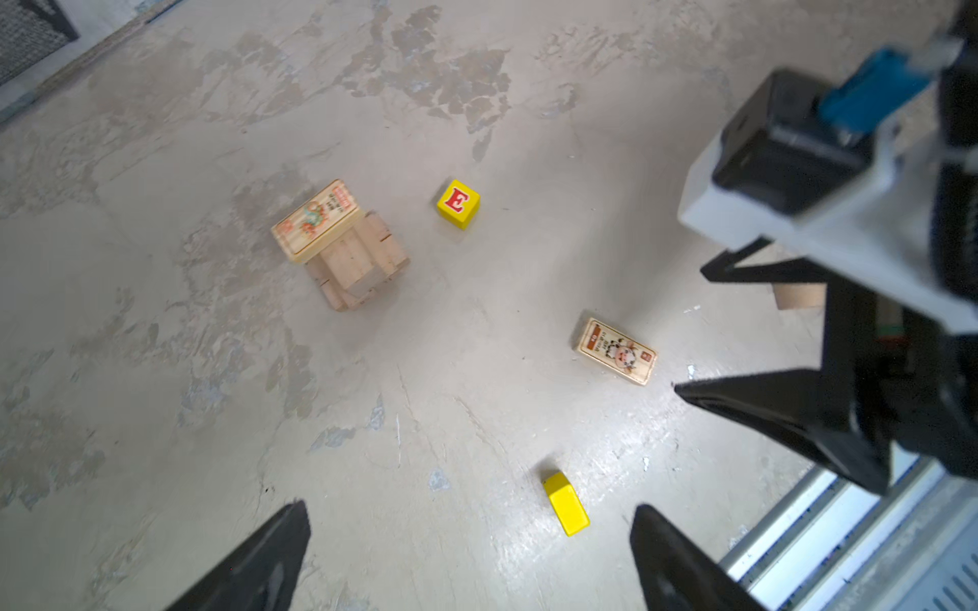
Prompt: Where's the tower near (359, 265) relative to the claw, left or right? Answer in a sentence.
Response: To reach the tower near (359, 265), the hand has to go left.

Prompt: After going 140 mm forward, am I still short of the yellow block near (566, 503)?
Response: no

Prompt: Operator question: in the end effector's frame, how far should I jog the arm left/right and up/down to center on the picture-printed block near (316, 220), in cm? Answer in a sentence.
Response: To center the picture-printed block near (316, 220) on the tool axis, the gripper moves 10.5 cm left and 2.2 cm up.

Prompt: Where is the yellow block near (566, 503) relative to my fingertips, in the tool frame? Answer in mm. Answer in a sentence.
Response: In the tool frame, the offset from the fingertips to the yellow block near (566, 503) is 71 mm right, 149 mm down and 95 mm forward.

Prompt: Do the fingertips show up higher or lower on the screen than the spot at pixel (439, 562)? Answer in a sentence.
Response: The fingertips are higher in the 2D image.

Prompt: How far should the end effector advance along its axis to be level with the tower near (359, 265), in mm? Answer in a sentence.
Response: To be level with the tower near (359, 265), the gripper must still advance 173 mm.

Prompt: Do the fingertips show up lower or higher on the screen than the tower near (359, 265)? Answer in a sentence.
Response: The fingertips are lower in the photo.

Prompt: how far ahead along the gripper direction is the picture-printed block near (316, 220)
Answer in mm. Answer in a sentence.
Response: To be level with the picture-printed block near (316, 220), the gripper must still advance 179 mm.

